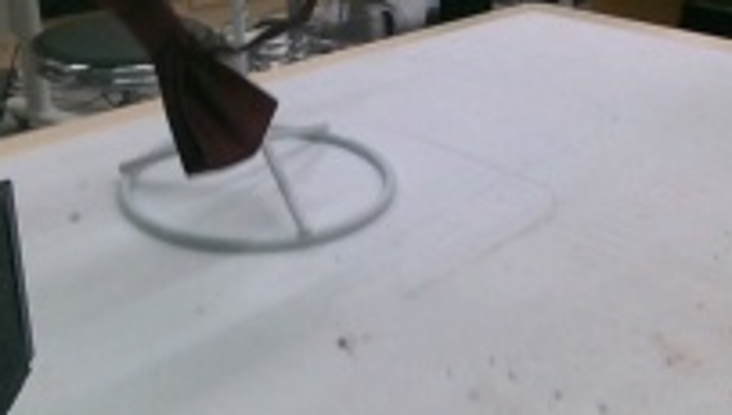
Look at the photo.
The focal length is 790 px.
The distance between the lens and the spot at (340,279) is 13 inches.
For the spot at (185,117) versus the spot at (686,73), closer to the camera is the spot at (185,117).
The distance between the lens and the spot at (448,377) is 11 inches.
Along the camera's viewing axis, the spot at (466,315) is 12 inches out.
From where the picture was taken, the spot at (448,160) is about 17 inches away.
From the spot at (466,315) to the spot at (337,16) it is 110 inches.
